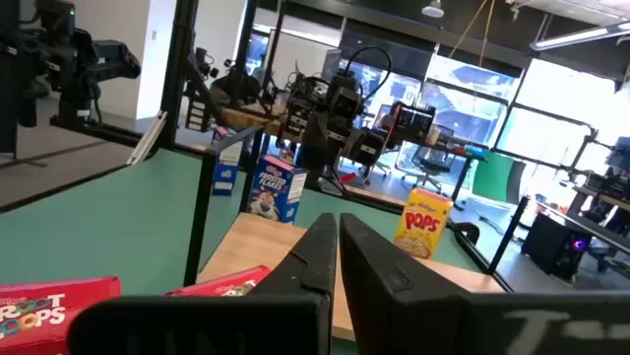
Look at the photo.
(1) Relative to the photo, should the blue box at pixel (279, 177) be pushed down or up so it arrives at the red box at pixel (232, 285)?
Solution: down
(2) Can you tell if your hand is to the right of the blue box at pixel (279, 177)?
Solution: yes
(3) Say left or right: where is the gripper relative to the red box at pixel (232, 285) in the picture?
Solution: right
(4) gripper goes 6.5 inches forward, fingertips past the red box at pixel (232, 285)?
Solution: yes
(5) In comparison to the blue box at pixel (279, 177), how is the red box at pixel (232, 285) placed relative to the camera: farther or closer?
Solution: closer
